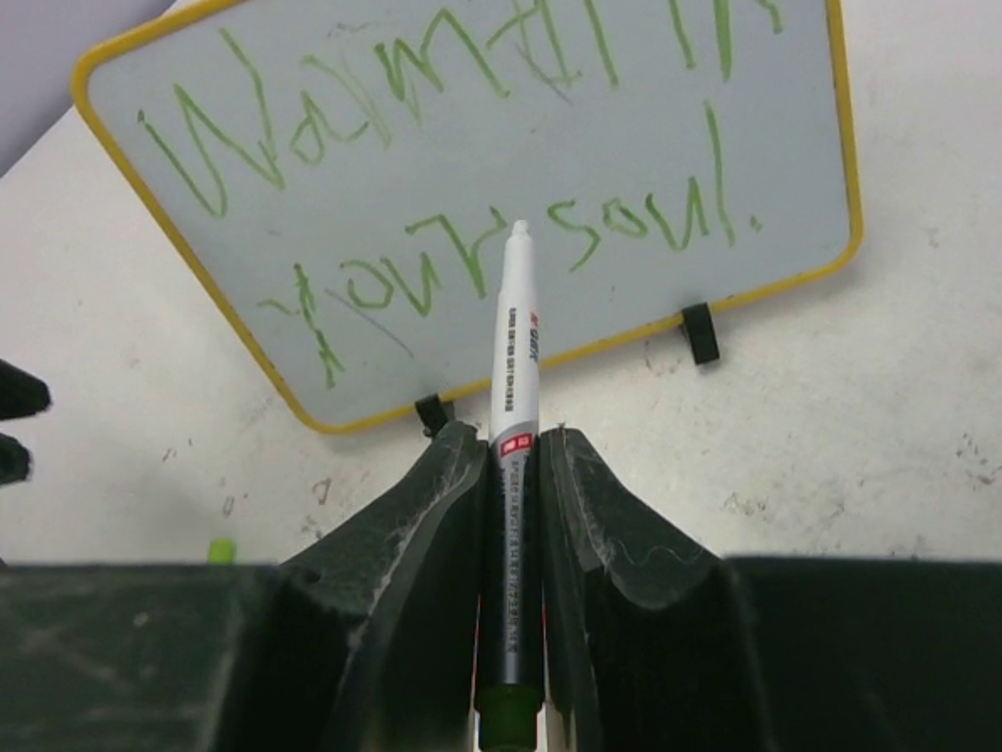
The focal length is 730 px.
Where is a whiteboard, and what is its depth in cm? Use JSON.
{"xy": [400, 98], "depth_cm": 29.5}
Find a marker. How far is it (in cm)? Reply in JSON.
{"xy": [509, 616], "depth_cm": 10.6}
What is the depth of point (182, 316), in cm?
49.3
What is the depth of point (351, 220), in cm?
32.4
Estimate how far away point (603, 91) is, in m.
0.298
